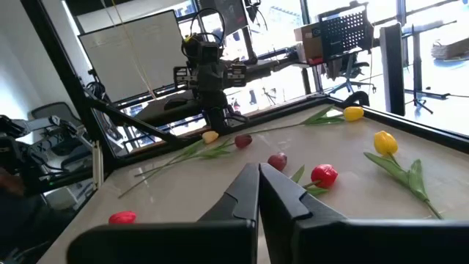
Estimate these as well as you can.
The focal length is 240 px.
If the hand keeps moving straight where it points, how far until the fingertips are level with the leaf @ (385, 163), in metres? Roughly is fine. 0.24 metres
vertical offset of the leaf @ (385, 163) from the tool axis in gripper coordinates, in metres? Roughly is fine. 0.12 metres down
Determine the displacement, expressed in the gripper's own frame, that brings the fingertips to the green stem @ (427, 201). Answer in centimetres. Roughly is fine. 23 centimetres right, 13 centimetres down, 15 centimetres forward
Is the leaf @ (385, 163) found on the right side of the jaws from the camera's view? yes
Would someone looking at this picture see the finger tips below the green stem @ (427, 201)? no
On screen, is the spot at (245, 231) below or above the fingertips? below
